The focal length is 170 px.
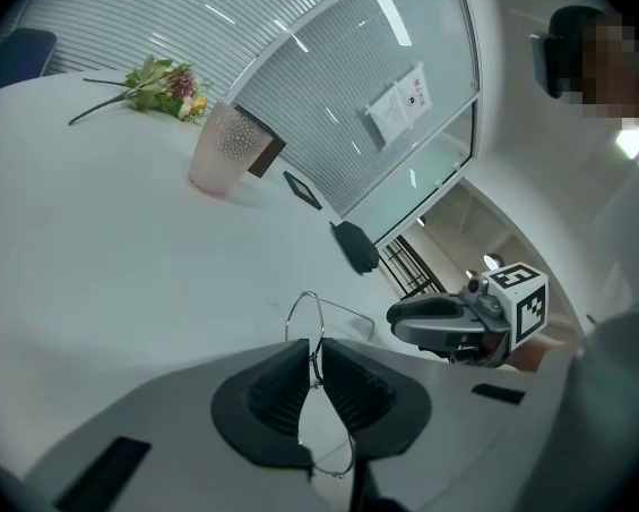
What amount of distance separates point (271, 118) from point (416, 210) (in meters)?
1.907

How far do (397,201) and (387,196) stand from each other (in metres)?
0.235

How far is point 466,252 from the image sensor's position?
3.942m

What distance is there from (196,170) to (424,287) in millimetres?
2280

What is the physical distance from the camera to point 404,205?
5.906ft

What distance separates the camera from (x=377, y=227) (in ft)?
6.184

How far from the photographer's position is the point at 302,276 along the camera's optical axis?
221mm

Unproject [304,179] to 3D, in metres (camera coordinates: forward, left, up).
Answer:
(0.809, 0.072, 0.382)

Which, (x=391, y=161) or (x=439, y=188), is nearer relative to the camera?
(x=391, y=161)

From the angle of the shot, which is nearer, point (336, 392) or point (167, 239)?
point (336, 392)

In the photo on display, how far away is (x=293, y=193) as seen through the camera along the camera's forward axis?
1.571ft

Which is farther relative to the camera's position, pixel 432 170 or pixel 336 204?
pixel 432 170

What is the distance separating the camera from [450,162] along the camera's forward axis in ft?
5.147

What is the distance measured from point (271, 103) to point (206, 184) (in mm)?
700

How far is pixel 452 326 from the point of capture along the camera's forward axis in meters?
0.148

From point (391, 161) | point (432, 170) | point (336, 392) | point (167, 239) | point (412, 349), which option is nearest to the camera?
point (336, 392)

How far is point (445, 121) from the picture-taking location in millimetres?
982

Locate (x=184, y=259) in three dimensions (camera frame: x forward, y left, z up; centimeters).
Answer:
(11.3, 10.6, -0.3)

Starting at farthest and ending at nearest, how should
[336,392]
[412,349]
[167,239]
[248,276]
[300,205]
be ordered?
[300,205], [412,349], [248,276], [167,239], [336,392]

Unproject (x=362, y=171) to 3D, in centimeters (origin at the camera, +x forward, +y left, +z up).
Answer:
(110.5, -30.1, 58.7)

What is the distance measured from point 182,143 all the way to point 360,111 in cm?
91.8

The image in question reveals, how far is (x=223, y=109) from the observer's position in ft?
0.409

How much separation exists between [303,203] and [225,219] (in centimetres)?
32.1
